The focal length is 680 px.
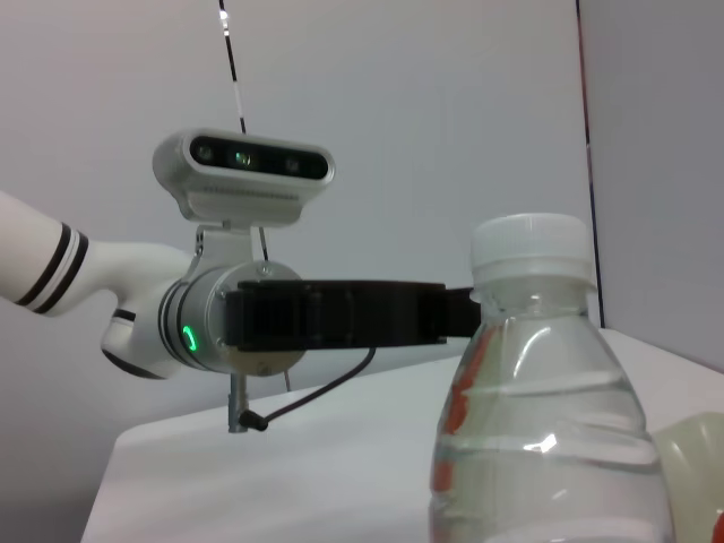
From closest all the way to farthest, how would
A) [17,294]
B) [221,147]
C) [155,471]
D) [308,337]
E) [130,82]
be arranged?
[308,337]
[221,147]
[17,294]
[155,471]
[130,82]

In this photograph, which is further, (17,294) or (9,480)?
(9,480)

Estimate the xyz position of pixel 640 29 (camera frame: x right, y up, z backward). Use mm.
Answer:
(279, 250, -713)

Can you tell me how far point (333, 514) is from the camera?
1.716 ft

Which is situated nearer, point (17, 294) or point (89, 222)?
point (17, 294)

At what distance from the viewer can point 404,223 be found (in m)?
0.83

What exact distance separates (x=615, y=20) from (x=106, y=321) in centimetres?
65.0

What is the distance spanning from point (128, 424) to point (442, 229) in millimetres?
433

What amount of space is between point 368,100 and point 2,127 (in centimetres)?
39.2

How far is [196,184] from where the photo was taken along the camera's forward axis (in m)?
0.31

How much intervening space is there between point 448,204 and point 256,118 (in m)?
0.25

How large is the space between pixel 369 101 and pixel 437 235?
0.18m

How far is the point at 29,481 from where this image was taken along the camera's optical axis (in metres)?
0.78

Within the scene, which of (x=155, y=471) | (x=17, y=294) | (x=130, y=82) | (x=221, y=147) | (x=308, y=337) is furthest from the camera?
(x=130, y=82)

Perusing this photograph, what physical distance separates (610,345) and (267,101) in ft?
1.59

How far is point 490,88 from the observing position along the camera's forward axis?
814 mm

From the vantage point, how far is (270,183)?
0.32m

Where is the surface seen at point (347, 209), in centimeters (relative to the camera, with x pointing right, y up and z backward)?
(-2.6, 7.5, -81.1)

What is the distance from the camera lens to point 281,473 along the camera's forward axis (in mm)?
599

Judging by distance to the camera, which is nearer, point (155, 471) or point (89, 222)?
point (155, 471)

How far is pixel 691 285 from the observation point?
27.91 inches

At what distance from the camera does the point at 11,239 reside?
427mm

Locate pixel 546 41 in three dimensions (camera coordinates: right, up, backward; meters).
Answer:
(0.209, 0.274, -0.815)
